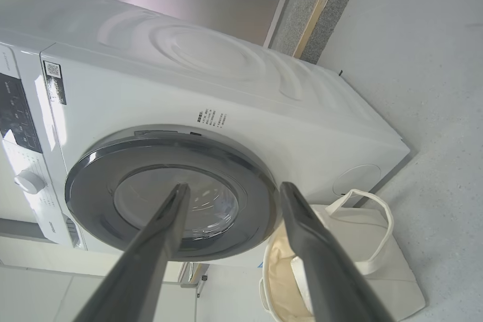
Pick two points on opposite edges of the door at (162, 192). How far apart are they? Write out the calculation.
Physical size ≈ 42.9 cm
Edges: (69, 174), (275, 216)
Apparent size = √((275 − 69)² + (216 − 174)²) = 210 px
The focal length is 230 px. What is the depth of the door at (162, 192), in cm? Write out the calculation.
Depth = focal length × physical size ÷ apparent size = 230 × 42.9 ÷ 210 = 47.0 cm
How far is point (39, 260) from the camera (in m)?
2.034
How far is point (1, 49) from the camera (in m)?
0.313
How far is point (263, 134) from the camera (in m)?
0.420
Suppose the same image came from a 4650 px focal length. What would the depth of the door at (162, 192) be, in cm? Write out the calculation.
Depth = focal length × physical size ÷ apparent size = 4650 × 42.9 ÷ 210 = 949.9 cm
